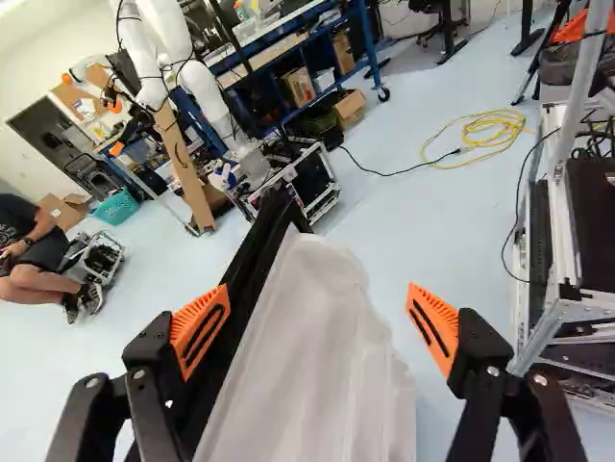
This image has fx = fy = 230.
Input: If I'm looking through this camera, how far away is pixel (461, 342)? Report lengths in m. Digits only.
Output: 0.11
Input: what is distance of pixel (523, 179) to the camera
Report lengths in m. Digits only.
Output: 1.13
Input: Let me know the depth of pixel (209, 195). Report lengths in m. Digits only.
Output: 2.12
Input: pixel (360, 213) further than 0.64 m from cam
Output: yes
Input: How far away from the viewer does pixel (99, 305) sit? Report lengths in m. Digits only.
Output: 1.99
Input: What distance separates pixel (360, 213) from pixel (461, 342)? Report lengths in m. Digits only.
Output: 1.35
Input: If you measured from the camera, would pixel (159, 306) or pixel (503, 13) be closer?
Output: pixel (159, 306)
